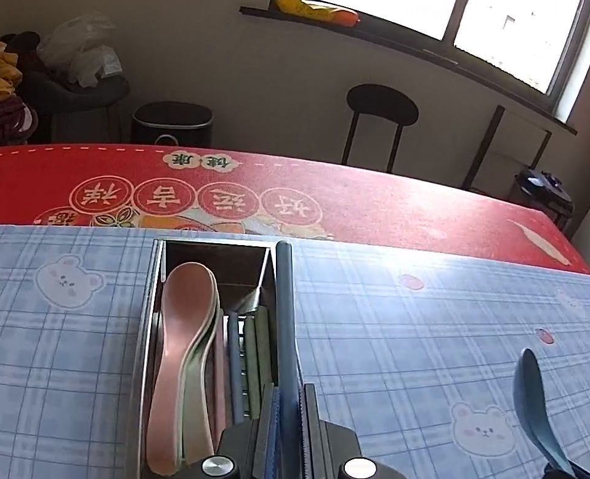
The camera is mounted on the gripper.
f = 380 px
### Along the viewing direction, how far away is point (120, 53)?
about 98.4 centimeters

### Of the two, point (585, 401) and point (370, 79), which is closest to the camera?
point (585, 401)

### Which is closer to where the photo was taken from, point (45, 217) or point (215, 134)?
point (45, 217)

### How do point (393, 327) and point (184, 99) compare, which is closer to the camera?
point (393, 327)

### So how far is point (393, 327) from point (585, 401)?
about 24.2 centimeters

### Quick check: how far is point (45, 217) from point (370, 79)?
about 113.6 centimeters

